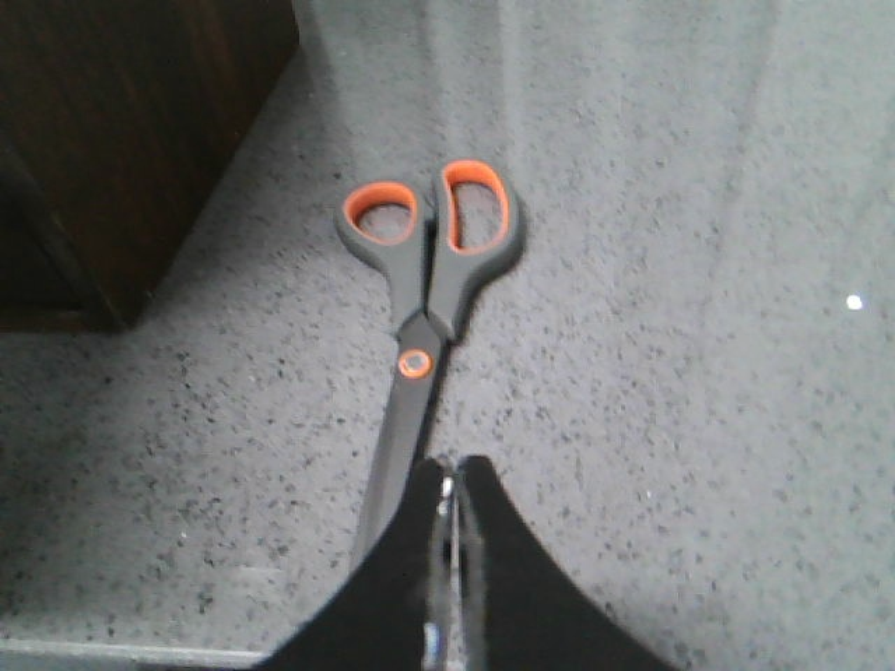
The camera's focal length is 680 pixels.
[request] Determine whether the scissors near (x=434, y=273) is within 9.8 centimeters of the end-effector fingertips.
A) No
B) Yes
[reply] A
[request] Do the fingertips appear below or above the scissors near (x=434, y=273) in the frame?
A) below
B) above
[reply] A
